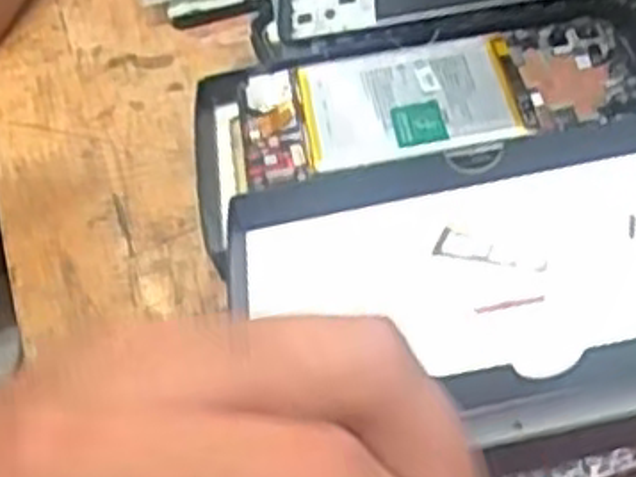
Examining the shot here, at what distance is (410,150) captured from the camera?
385 mm

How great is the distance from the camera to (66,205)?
450 mm

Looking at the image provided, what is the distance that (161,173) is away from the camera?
1.487 feet

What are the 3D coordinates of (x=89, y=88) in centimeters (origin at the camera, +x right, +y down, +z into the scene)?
(-10.2, -6.8, 50.2)

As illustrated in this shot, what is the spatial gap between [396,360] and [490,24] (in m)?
0.269

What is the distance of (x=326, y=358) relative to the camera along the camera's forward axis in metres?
0.191

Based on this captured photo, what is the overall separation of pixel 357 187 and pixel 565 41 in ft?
0.369

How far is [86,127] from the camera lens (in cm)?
48.1

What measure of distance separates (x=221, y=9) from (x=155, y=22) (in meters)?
0.032

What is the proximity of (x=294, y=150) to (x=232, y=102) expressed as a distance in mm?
51

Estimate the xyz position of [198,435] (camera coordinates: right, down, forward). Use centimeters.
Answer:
(-2.0, 3.4, 18.5)

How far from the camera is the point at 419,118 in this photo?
0.399 meters

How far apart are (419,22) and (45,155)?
17.0 centimetres

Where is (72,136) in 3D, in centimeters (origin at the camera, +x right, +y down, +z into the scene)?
(-10.5, -4.4, 48.0)

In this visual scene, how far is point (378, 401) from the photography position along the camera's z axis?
190 mm

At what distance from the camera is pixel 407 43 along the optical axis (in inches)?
17.12

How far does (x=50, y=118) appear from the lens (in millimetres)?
491
